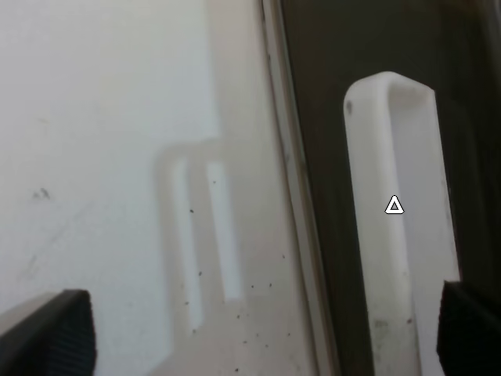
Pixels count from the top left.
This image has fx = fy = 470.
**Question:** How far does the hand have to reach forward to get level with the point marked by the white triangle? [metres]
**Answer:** 0.012

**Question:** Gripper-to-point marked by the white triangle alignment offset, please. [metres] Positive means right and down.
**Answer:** (+0.033, -0.024)

